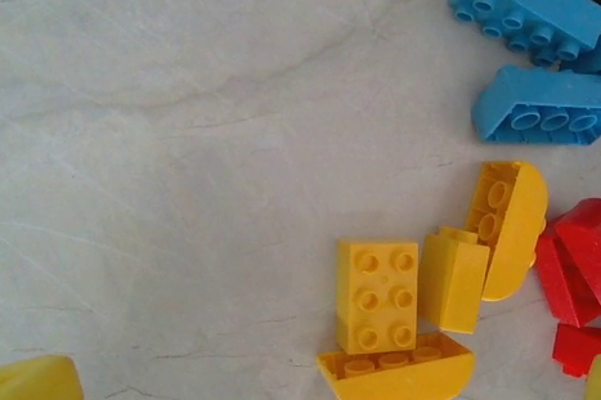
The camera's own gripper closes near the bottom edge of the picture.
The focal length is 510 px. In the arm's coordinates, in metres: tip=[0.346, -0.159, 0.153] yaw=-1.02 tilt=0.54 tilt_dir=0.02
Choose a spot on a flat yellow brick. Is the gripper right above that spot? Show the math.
Flat yellow brick: at (377, 295)
Spot straight below the gripper: (240, 274)
Error right in the image ≈ 0.054 m
Error up in the image ≈ -0.007 m
Image right, in the arm's axes = (cos(yaw), sin(yaw)) = (cos(-1.02), sin(-1.02)) = (0.523, -0.852)
Image up, in the arm's axes = (-sin(yaw), cos(yaw)) = (0.852, 0.523)
Move = error right · image right + error up · image up = 0.054 · (0.523, -0.852) + (-0.007) · (0.852, 0.523) = (0.022, -0.050) m
New position = tip + move = (0.346, -0.159) + (0.022, -0.050) = (0.368, -0.209) m
Distance to move = √(0.022² + (-0.050)²) = 0.055 m
Lined up (within 0.02 m)? 0.055 ≥ 0.02, so no
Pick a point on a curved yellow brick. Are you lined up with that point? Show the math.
Curved yellow brick: at (397, 374)
Spot straight below the gripper: (240, 274)
Error right in the image ≈ 0.060 m
Error up in the image ≈ -0.040 m
Image right, in the arm's axes = (cos(yaw), sin(yaw)) = (cos(-1.02), sin(-1.02)) = (0.523, -0.852)
Image up, in the arm's axes = (-sin(yaw), cos(yaw)) = (0.852, 0.523)
Move = error right · image right + error up · image up = 0.060 · (0.523, -0.852) + (-0.040) · (0.852, 0.523) = (-0.003, -0.072) m
New position = tip + move = (0.346, -0.159) + (-0.003, -0.072) = (0.343, -0.231) m
Distance to move = √((-0.003)² + (-0.072)²) = 0.072 m
Lined up (within 0.02 m)? 0.072 ≥ 0.02, so no
